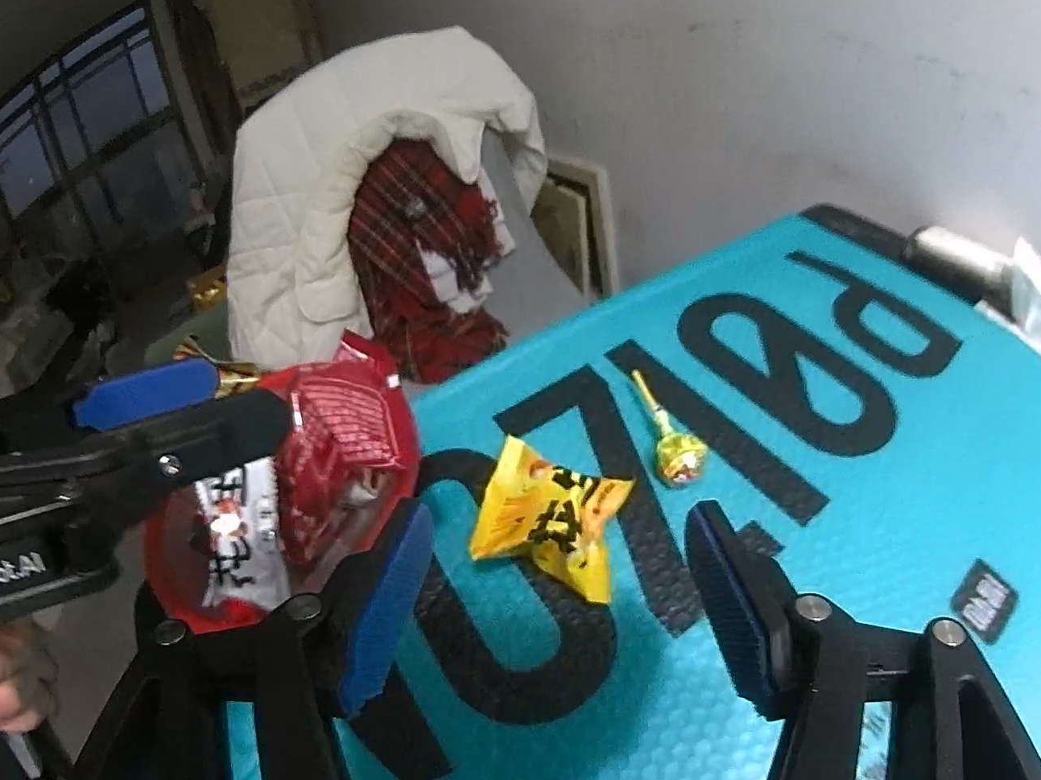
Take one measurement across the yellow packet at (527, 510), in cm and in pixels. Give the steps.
True size ≈ 6.0 cm
Edges: (483, 494), (605, 540)
Apparent size = √((605 - 483)² + (540 - 494)²) = 130 px
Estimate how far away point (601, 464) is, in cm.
27.0
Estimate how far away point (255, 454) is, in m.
0.111
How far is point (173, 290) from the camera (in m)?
2.608
